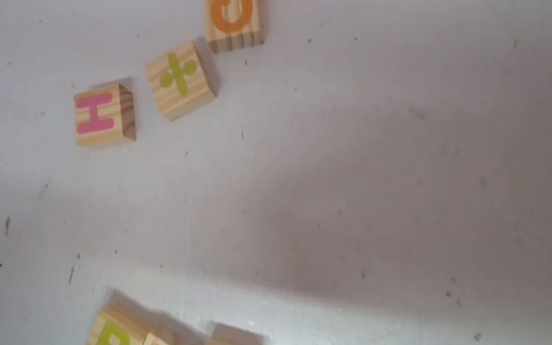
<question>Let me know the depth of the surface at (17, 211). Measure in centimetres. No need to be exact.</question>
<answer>Somewhere near 20 cm.</answer>
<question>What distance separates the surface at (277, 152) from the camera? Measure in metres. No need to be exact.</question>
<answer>Approximately 0.18 m.</answer>
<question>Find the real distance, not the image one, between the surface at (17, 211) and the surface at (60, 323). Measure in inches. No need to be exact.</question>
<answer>roughly 3 in</answer>
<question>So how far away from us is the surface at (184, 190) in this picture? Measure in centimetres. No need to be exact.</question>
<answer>Approximately 19 cm.</answer>
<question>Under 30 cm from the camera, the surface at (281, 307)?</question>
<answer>Yep</answer>
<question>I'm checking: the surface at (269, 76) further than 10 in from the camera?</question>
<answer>Nope</answer>
